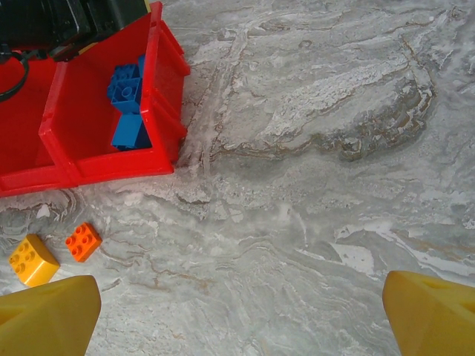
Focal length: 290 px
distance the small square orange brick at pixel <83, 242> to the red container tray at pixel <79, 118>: 13.8 centimeters.
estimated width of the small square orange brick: 3.5 centimeters.
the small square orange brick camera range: 31.2 centimeters.
